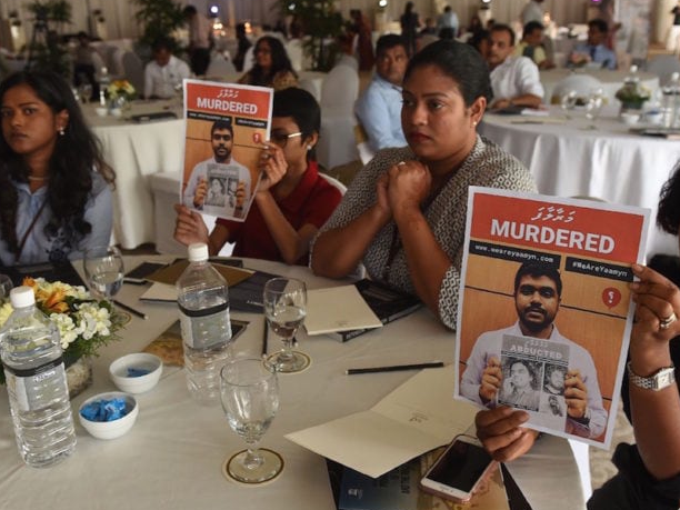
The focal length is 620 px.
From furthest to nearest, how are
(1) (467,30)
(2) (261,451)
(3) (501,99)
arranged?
(1) (467,30) > (3) (501,99) > (2) (261,451)

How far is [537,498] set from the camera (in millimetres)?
1014

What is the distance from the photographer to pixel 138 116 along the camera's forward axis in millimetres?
4846

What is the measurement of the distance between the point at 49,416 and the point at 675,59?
8325mm

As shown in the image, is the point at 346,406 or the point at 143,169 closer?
the point at 346,406

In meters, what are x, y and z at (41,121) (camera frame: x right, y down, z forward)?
(-1.10, -0.49, 2.26)

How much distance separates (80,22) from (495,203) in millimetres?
19124

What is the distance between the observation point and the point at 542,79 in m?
6.99

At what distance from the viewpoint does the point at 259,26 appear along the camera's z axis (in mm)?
20352

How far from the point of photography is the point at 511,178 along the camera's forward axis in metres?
1.64

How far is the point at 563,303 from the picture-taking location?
0.94 metres

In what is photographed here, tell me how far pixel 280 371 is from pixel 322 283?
0.54 m

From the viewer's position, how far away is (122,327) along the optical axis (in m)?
1.57

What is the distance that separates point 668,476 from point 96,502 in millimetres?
954

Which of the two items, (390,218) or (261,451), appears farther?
(390,218)

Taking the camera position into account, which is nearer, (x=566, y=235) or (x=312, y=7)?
(x=566, y=235)

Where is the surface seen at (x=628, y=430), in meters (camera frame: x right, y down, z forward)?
(1.22, 0.74, 2.66)

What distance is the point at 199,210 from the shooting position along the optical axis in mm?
1883

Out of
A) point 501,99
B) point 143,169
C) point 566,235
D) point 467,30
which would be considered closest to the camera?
point 566,235

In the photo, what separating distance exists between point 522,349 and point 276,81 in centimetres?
463

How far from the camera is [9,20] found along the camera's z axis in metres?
14.7

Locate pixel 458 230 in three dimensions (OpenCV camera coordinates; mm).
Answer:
(320, -66, 1684)

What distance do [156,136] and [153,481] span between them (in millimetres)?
3956
